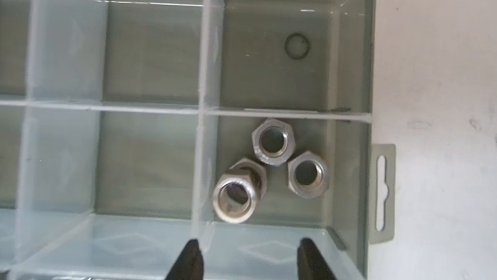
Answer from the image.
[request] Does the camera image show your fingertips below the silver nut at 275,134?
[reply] yes
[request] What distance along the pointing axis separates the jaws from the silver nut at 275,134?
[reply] 76 mm
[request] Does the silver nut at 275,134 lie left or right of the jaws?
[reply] right
